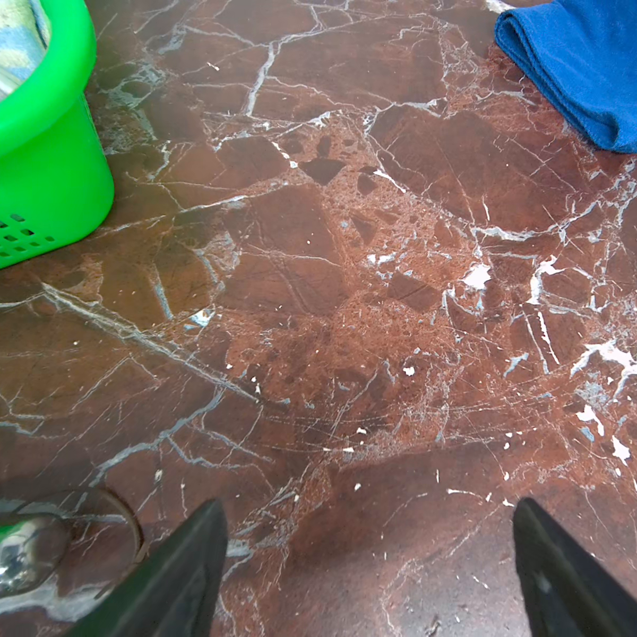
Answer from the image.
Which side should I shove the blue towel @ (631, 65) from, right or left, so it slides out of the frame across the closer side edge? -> Left
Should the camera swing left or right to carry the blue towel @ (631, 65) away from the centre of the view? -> Left
